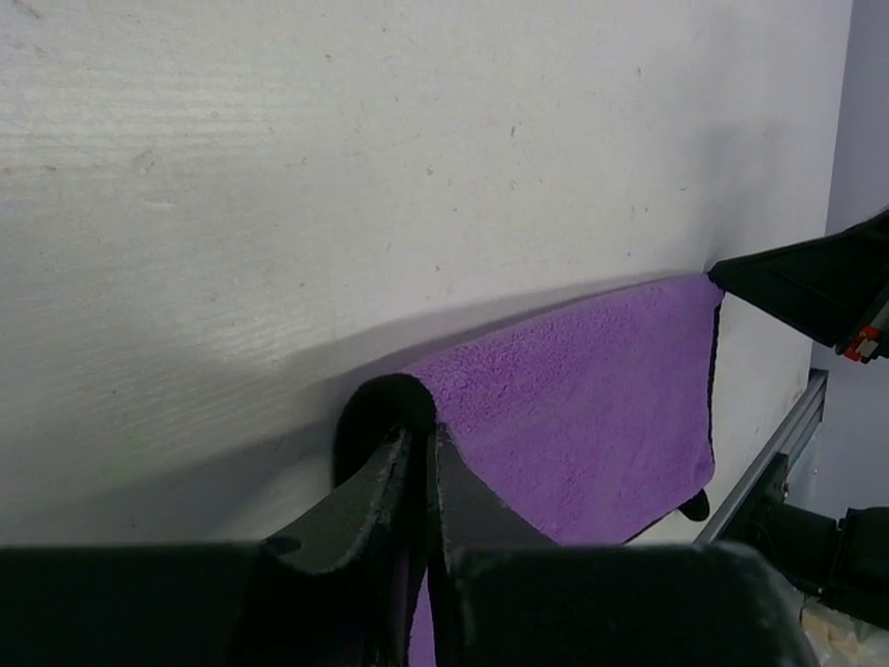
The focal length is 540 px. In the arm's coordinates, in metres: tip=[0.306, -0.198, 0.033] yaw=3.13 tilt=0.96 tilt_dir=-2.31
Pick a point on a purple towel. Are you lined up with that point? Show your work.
Purple towel: at (575, 409)
Going straight down, the gripper lands at: (366, 405)
Error right in the image ≈ 0.105 m
Error up in the image ≈ -0.023 m
Image right, in the arm's axes = (cos(yaw), sin(yaw)) = (cos(3.13), sin(3.13)) = (-1.000, 0.012)
Image up, in the arm's axes = (-sin(yaw), cos(yaw)) = (-0.012, -1.000)
Move = error right * image right + error up * image up = 0.105 * (-1.000, 0.012) + (-0.023) * (-0.012, -1.000) = (-0.105, 0.024) m
New position = tip + move = (0.306, -0.198) + (-0.105, 0.024) = (0.201, -0.174) m
Distance to move = sqrt((-0.105)^2 + 0.024^2) = 0.108 m
Lined up (within 0.02 m)? 0.108 >= 0.02, so no
